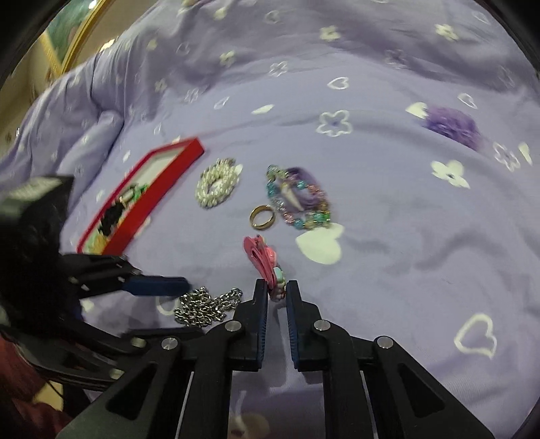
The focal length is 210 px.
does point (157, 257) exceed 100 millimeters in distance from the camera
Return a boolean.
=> True
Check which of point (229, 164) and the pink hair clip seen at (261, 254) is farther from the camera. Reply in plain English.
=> Of the two, point (229, 164) and the pink hair clip seen at (261, 254), the farther is point (229, 164).
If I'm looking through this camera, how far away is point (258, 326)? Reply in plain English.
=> Measured from the camera, point (258, 326) is 8.2 centimeters away.
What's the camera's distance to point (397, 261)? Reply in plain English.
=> Point (397, 261) is at a depth of 12.3 centimeters.
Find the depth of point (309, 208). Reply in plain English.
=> In this image, the depth of point (309, 208) is roughly 16.7 centimeters.
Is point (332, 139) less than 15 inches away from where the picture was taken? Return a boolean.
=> True
